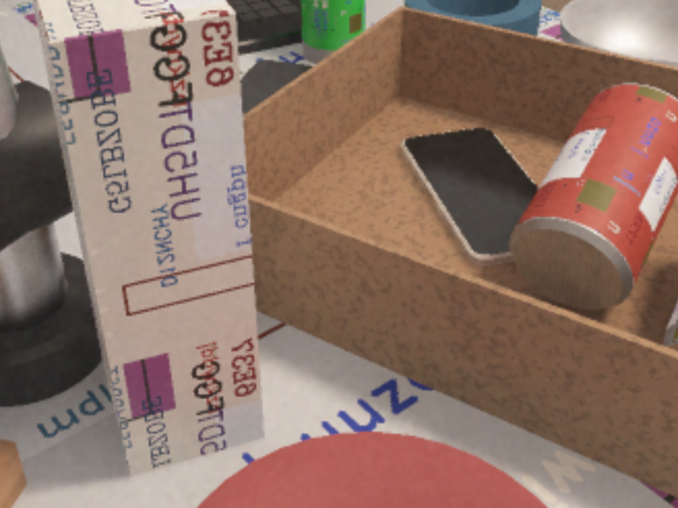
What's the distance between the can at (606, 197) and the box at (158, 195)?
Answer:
About 242 mm
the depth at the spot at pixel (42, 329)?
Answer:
About 442 mm
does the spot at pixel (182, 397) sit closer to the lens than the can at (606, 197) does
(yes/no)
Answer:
Yes
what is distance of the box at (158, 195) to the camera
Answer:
About 335 mm
